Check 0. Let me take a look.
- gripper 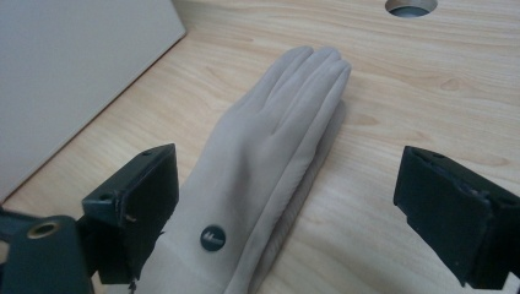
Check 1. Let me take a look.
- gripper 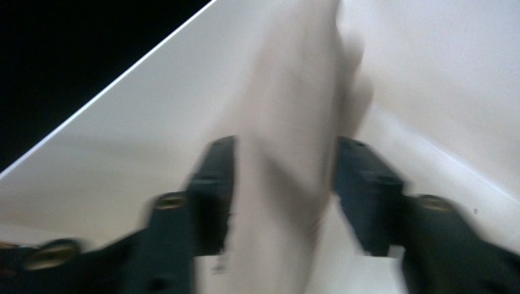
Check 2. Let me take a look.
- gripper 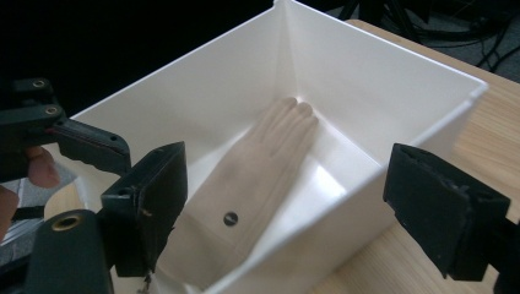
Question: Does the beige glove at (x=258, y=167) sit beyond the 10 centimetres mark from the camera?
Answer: yes

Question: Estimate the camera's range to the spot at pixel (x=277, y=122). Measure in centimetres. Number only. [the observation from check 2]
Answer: 35.1

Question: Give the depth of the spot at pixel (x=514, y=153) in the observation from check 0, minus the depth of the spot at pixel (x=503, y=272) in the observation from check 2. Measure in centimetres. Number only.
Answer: 11.0

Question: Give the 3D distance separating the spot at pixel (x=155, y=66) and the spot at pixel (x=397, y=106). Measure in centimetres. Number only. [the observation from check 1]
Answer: 19.0

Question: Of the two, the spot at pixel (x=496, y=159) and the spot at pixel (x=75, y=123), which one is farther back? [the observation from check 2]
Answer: spot at pixel (x=496, y=159)

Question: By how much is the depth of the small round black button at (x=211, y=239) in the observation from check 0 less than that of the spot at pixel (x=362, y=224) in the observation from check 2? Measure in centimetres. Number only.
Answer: 3.0

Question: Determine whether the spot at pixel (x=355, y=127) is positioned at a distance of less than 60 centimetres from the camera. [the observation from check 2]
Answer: yes

